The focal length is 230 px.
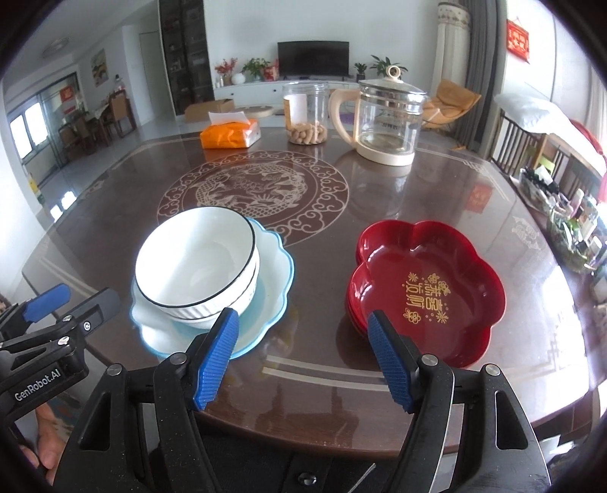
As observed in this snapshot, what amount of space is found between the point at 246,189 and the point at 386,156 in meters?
0.300

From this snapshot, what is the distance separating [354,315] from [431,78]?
3.068 metres

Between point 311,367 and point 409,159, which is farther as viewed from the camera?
point 409,159

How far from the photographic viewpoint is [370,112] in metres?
0.419

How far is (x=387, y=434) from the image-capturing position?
0.492 feet

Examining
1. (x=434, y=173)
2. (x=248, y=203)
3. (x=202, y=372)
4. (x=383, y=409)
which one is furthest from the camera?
(x=434, y=173)

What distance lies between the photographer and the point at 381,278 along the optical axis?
240 millimetres

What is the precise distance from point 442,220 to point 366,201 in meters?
0.135

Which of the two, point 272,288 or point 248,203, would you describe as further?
point 248,203

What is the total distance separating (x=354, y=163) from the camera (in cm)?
46.5

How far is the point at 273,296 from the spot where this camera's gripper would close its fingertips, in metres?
0.112

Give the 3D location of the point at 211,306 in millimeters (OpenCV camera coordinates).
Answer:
(-64, 39, 156)

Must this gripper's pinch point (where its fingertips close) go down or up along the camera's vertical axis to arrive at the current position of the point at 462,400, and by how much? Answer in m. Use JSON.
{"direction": "down", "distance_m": 0.019}

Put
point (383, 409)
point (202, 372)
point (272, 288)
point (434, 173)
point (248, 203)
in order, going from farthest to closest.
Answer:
point (434, 173) > point (248, 203) > point (272, 288) > point (383, 409) > point (202, 372)

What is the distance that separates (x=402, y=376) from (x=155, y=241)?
0.732ft

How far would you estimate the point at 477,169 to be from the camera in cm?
48.3

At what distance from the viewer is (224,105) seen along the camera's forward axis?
93.98 inches

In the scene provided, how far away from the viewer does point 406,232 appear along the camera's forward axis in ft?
0.833

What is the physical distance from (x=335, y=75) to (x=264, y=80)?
2.878ft

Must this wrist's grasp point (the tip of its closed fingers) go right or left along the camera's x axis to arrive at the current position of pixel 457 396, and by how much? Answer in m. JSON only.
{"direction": "right", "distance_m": 0.056}

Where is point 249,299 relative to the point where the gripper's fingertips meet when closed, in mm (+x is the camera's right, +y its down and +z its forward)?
(-45, 5, 66)

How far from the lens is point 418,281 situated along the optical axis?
0.235 m

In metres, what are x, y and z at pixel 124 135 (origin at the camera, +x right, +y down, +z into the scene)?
(-3.198, -2.093, 2.965)

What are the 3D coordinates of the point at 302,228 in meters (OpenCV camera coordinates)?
(0.003, -0.031, 0.329)

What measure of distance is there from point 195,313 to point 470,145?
272.1cm

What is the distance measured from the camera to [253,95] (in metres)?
2.456
